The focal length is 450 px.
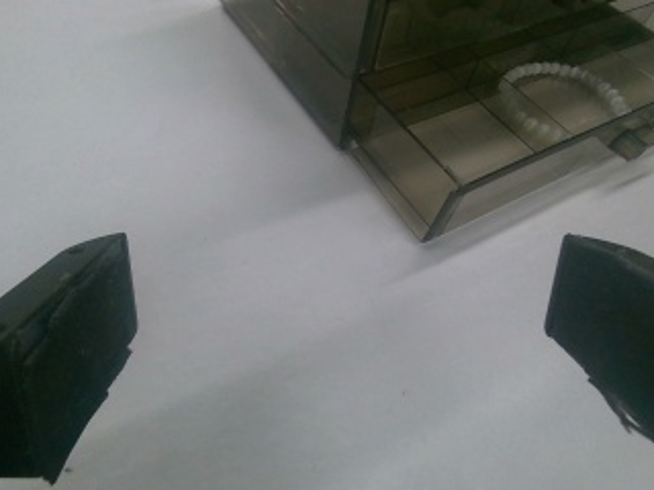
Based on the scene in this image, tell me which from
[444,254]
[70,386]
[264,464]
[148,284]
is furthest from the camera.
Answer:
[444,254]

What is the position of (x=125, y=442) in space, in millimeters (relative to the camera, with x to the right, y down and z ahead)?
(-58, 57, 123)

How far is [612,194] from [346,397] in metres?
0.155

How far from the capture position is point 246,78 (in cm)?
22.3

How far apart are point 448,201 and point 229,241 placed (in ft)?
0.263

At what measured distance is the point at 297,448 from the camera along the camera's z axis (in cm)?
13.0

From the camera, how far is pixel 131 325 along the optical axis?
0.086 metres

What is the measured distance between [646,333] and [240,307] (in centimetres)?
11.2

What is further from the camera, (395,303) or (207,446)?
(395,303)

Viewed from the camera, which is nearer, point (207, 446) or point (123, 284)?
point (123, 284)

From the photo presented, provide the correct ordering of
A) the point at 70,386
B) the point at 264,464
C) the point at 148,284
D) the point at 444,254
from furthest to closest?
the point at 444,254, the point at 148,284, the point at 264,464, the point at 70,386

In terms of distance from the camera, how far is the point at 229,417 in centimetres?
13.1

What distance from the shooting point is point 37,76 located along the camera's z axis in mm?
205

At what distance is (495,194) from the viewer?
6.78 inches

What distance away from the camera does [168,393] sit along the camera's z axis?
0.435 feet

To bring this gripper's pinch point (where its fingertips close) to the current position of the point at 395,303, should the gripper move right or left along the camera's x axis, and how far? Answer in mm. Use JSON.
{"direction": "right", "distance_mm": 23}

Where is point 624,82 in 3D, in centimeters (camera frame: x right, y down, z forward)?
(16.3, -9.0, 25.5)

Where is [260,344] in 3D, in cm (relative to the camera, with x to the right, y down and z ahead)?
(-2.2, 3.3, 14.6)

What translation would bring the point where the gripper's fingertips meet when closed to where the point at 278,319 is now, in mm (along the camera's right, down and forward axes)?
(-18, 24, 40)

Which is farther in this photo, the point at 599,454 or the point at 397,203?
the point at 397,203

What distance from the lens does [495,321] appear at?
16.2 centimetres

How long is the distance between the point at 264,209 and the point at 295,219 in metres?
0.013

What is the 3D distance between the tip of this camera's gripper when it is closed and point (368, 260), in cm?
6.0

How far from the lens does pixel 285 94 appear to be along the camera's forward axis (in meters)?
0.219

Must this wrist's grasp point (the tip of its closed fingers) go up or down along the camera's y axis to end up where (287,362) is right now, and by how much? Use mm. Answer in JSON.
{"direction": "down", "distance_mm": 36}

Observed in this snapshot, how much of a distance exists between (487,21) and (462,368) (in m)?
0.138

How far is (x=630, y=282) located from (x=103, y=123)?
7.88 inches
